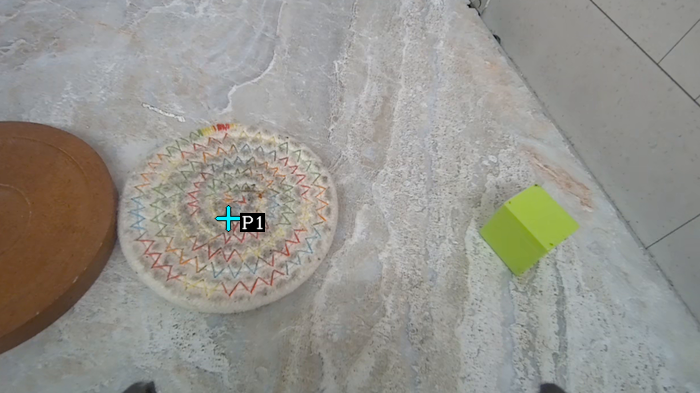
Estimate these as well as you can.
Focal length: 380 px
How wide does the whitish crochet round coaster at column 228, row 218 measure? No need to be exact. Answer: Just about 105 millimeters.
